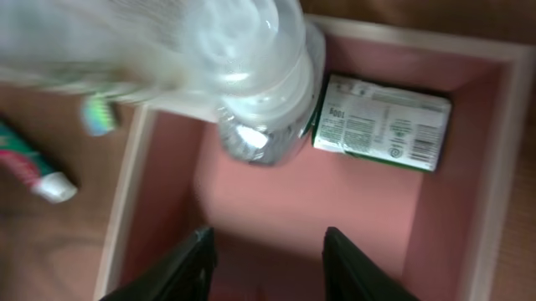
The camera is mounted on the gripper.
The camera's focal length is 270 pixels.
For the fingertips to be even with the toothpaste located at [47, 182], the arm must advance 0.144m.
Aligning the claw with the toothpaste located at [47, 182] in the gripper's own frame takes 0.207m to the left and 0.063m down.
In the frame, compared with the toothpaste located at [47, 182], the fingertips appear lower.
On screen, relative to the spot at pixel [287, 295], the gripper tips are higher.
